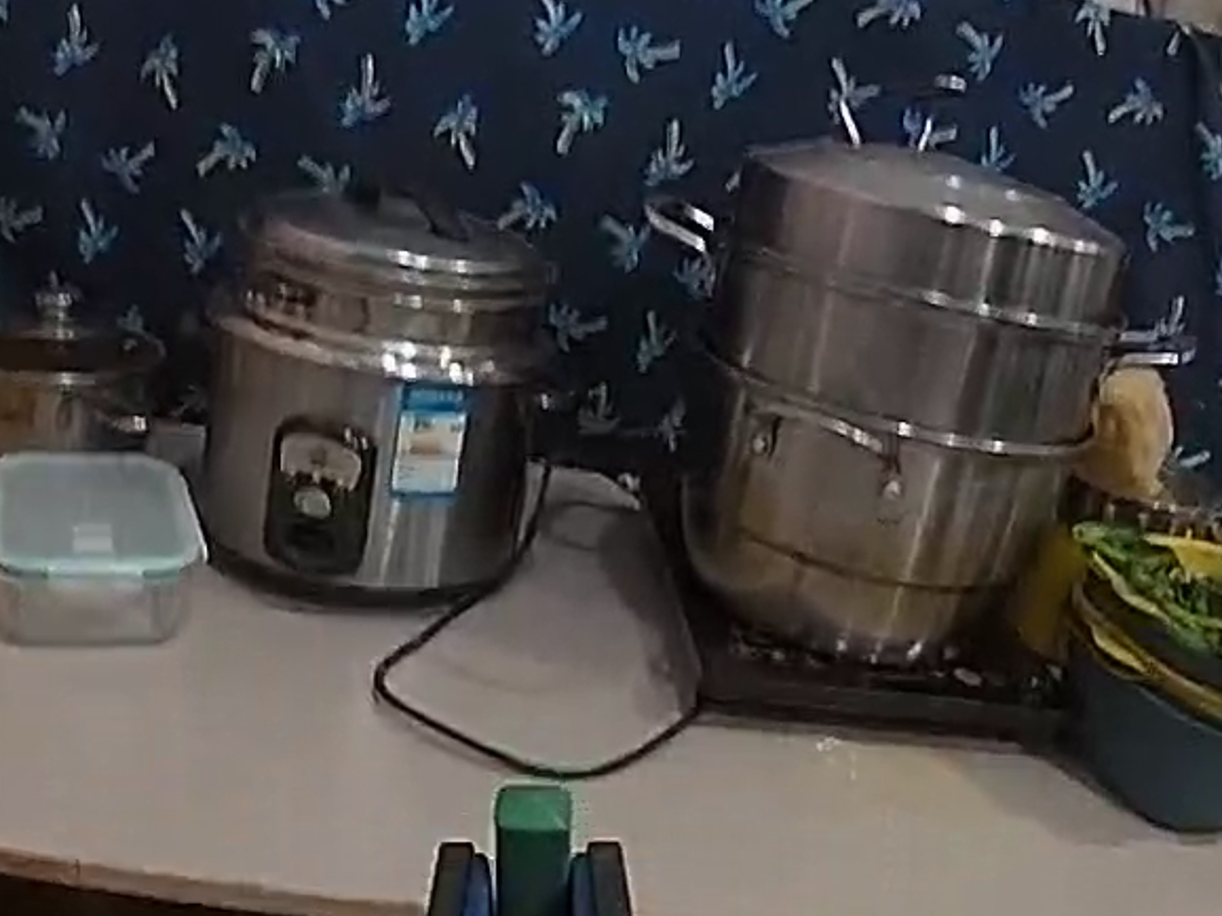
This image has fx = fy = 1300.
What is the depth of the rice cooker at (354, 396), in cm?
91.6
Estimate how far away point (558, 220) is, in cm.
110.2
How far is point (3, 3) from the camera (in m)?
1.005
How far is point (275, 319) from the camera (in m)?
0.857
